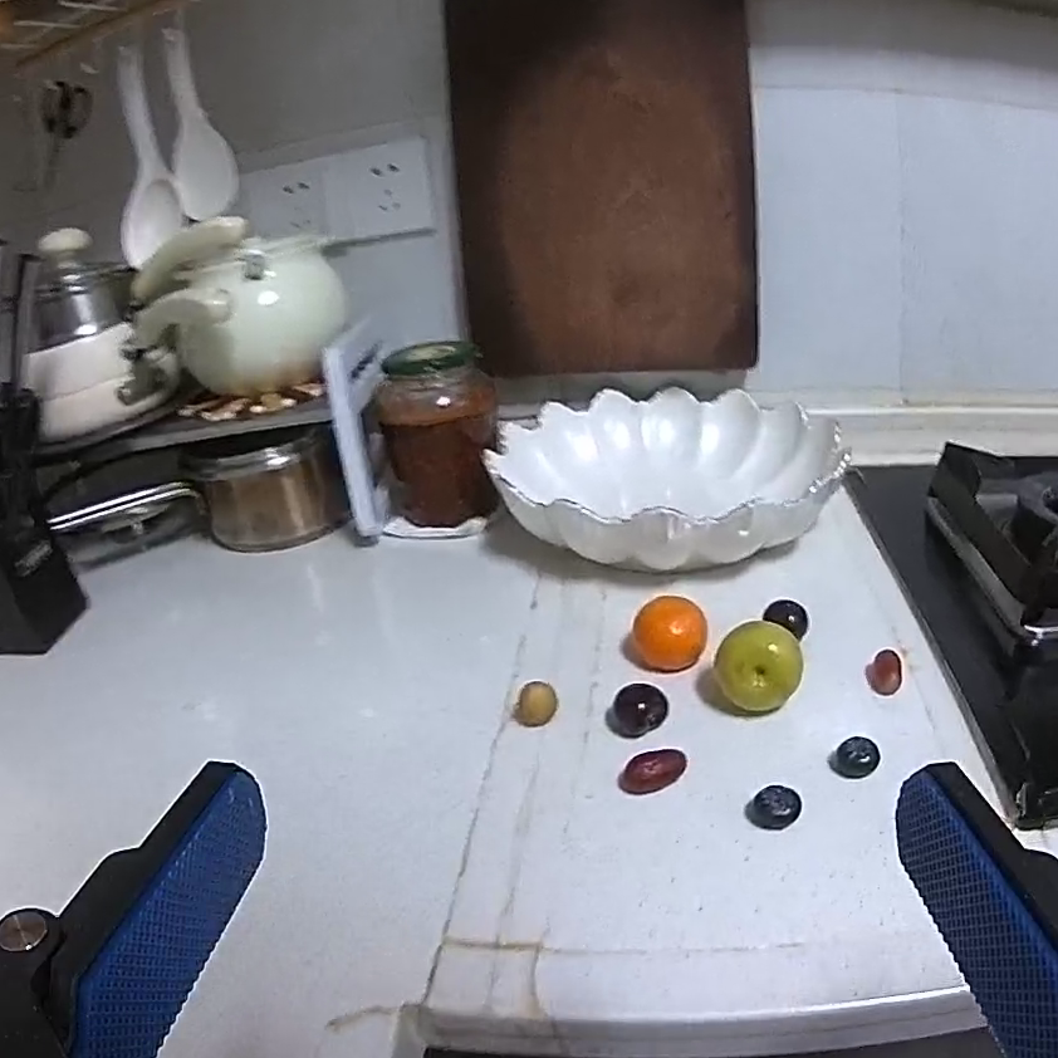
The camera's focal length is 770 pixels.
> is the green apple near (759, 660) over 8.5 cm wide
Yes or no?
no
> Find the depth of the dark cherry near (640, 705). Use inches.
around 15.6 in
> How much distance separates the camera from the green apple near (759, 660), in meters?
around 0.393 m
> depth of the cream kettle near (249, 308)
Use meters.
around 0.574 m
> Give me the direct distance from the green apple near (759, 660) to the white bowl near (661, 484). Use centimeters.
around 31.5 cm
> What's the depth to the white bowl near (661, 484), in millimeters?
around 686 mm
